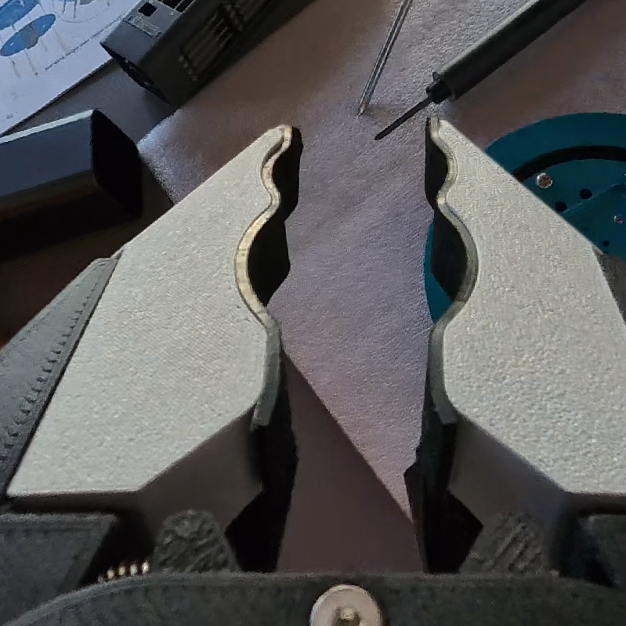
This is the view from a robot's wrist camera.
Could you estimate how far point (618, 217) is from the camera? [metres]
0.208 metres.

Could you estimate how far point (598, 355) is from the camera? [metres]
0.078 metres.

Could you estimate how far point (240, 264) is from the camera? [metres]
0.095 metres.

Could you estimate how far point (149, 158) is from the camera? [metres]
0.316 metres.

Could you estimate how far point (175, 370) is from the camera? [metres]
0.081 metres.

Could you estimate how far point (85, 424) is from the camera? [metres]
0.077 metres.

